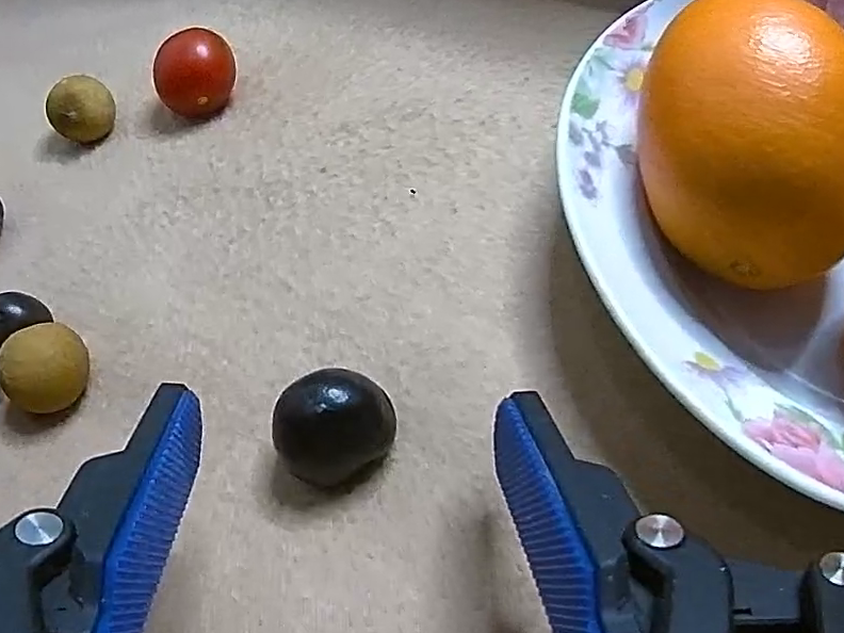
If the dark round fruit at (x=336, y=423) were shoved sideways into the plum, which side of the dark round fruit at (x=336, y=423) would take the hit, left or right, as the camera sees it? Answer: left
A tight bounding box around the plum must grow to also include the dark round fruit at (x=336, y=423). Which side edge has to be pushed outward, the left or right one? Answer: right
